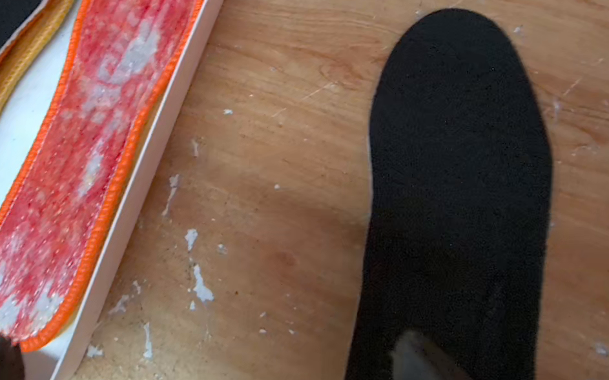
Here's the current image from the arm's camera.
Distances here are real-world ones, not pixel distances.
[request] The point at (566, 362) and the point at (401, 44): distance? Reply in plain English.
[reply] approx 5.8 inches
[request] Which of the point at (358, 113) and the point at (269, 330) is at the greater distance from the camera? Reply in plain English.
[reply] The point at (358, 113) lies farther out.
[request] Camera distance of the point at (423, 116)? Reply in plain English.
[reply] Approximately 9.4 inches.
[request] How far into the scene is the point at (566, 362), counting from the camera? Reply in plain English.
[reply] Looks like 8.6 inches.
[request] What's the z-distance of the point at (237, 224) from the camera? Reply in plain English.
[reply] The depth is 8.6 inches.
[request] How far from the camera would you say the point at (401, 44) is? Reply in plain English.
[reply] Maybe 9.7 inches.
